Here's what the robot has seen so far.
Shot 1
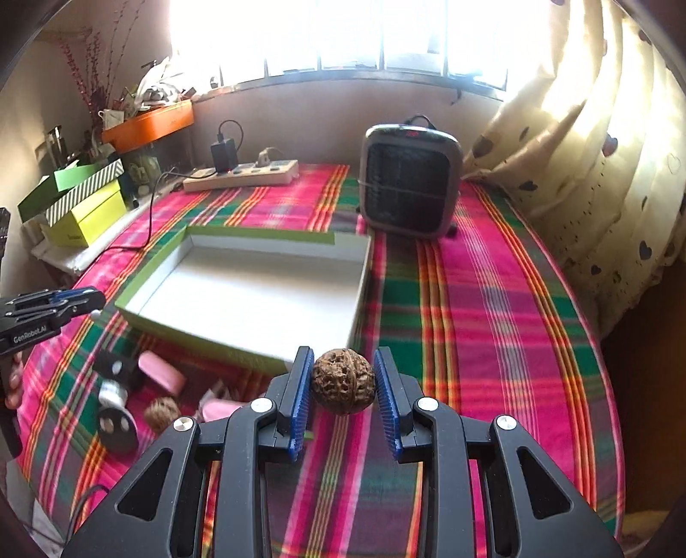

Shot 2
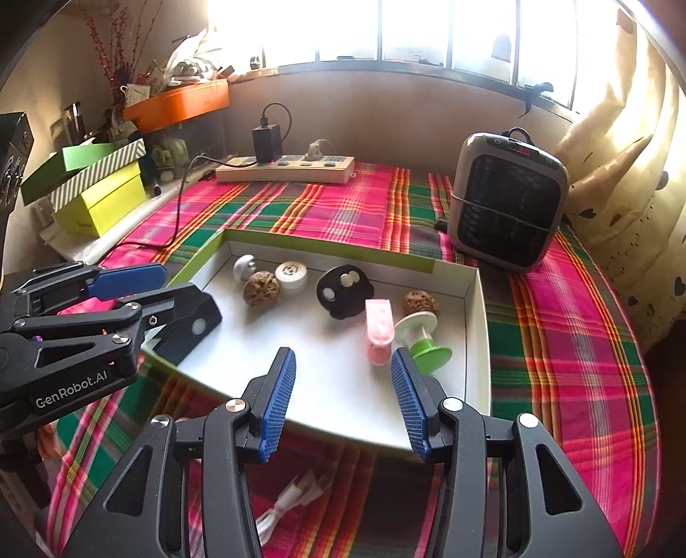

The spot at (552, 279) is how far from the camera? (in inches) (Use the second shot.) 9.6 inches
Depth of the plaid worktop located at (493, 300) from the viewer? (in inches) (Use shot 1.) 9.6 inches
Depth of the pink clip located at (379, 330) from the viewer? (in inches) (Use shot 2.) 6.6 inches
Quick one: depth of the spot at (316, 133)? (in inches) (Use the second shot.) 20.4 inches
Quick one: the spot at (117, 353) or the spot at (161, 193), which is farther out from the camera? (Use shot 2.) the spot at (161, 193)
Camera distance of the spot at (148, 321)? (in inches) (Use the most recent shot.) 4.0 inches
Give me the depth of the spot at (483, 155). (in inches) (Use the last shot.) 7.6 inches
